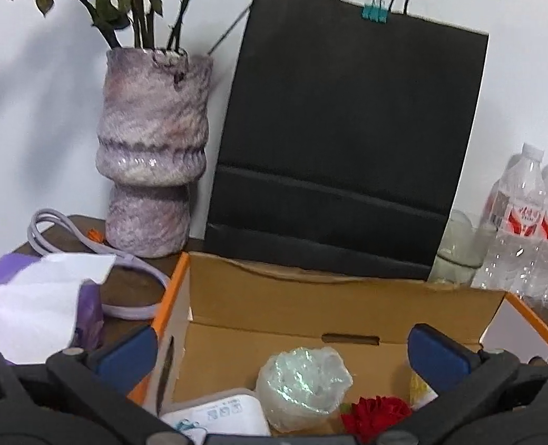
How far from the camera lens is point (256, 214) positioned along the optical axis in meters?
0.425

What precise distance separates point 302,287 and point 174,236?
198 millimetres

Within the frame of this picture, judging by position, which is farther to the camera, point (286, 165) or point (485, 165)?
point (485, 165)

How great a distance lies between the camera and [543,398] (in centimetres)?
6.3

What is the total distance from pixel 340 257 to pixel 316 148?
4.83 inches

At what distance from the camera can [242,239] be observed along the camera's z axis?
431mm

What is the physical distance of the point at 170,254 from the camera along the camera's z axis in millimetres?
478

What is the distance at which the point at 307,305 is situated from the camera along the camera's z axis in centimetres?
35.4

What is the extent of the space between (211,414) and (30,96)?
1.880 feet

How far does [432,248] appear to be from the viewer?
0.414 metres

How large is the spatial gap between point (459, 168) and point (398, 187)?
2.76 inches

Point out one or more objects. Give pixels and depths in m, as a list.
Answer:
- white flat case (223, 417): 0.198 m
- tissue pack (17, 314): 0.205 m

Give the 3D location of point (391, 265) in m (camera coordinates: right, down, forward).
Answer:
(0.132, 0.048, 0.427)

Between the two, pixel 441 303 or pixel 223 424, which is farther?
pixel 441 303

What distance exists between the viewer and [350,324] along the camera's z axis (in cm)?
36.4

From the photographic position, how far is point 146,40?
36.8cm

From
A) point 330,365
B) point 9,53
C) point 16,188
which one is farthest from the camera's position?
point 16,188

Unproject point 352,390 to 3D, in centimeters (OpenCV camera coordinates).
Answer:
(6.5, 14.1, 30.6)
